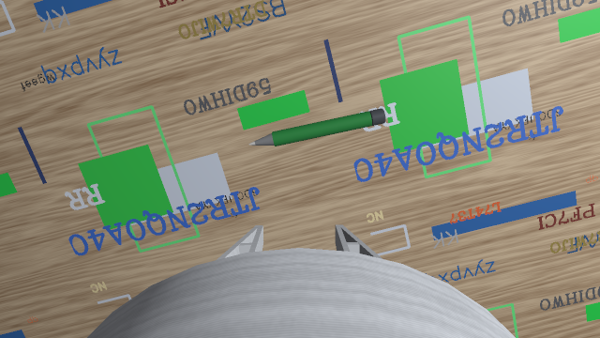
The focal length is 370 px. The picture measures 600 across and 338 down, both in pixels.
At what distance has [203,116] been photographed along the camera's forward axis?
0.354 m

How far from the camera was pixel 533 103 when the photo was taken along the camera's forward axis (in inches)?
13.88

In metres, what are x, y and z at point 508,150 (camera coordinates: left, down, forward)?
(-0.207, -0.018, 0.363)

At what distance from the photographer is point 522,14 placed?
333mm

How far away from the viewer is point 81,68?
34.3 centimetres

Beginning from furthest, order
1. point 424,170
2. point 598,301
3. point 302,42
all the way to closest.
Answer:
point 598,301, point 424,170, point 302,42

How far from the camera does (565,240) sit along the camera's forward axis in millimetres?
387

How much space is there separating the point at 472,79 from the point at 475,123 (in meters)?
0.042

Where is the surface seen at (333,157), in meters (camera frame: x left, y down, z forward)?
(-0.033, -0.012, 0.364)

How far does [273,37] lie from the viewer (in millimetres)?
337

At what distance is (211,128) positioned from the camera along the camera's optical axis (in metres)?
0.357

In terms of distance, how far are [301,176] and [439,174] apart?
13.9 centimetres

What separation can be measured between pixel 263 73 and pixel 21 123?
0.241 meters

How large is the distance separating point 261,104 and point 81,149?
184mm

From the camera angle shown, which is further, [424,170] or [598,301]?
[598,301]

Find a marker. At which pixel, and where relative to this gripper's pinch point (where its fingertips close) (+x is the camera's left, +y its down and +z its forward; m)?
(322, 129), offset (-0.022, -0.065, 0.186)

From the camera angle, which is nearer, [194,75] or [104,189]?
[194,75]

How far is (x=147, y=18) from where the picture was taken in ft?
1.091
